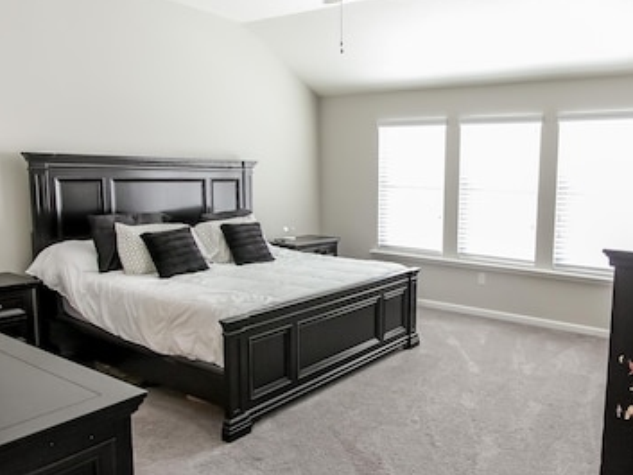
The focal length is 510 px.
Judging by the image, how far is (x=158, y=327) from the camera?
3.53m

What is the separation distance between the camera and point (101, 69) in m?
4.75

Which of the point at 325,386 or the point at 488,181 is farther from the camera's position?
the point at 488,181

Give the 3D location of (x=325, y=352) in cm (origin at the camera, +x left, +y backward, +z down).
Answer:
(-9, -371, 81)

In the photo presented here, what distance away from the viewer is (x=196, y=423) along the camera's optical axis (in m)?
3.32

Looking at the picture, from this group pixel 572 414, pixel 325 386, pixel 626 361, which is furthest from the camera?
pixel 325 386

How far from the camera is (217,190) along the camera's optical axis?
18.0 ft

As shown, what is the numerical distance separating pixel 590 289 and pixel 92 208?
4.49 meters

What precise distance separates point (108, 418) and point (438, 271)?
4.81 meters

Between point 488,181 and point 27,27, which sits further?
point 488,181

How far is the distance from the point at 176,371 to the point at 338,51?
11.7ft

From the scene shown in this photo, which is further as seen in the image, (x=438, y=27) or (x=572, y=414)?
(x=438, y=27)

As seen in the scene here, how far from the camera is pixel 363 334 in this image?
158 inches

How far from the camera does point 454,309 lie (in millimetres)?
5591

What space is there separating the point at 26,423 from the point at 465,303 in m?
4.87

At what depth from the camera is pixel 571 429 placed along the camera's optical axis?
2916 millimetres

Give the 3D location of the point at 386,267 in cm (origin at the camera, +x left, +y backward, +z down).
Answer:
(-62, -436, 26)

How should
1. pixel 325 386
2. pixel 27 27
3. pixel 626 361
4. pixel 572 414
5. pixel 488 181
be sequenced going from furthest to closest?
pixel 488 181, pixel 27 27, pixel 325 386, pixel 572 414, pixel 626 361

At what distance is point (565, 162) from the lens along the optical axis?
4623 mm

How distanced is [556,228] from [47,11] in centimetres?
472

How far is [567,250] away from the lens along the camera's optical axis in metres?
4.69

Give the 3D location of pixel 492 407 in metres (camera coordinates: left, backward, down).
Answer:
(-1.17, -3.26, 1.13)

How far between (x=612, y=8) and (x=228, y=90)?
378cm
